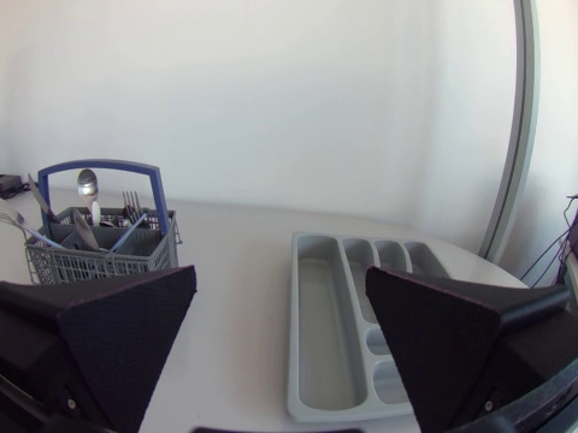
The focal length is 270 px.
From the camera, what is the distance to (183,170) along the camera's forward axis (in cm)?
76.0

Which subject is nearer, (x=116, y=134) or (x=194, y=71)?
(x=194, y=71)

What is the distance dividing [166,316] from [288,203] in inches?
28.28

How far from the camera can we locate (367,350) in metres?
0.280

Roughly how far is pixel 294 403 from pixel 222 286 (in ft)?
0.832

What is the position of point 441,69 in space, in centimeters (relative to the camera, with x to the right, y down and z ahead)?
(44.9, -42.3, 62.4)

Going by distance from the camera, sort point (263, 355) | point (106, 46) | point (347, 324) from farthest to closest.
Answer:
point (106, 46), point (347, 324), point (263, 355)

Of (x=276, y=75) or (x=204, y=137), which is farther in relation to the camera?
(x=204, y=137)

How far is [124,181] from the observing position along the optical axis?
774 mm

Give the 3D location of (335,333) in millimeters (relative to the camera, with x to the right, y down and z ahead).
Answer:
(65, 166, 358)

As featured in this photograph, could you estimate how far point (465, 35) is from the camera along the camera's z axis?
0.569m

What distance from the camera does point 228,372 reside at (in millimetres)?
284

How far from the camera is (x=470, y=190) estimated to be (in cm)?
76.0

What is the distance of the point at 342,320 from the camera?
37.1 centimetres

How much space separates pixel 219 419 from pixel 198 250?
14.25 inches

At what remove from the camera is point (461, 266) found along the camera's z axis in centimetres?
54.2

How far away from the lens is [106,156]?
0.745 metres

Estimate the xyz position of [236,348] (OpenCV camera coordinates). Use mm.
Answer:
(-67, 171, 321)

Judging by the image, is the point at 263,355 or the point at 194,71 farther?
the point at 194,71

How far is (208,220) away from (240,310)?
34.1 cm

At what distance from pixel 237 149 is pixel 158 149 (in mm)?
250

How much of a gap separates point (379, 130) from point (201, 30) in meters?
0.577

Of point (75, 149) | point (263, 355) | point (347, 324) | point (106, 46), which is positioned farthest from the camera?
point (75, 149)
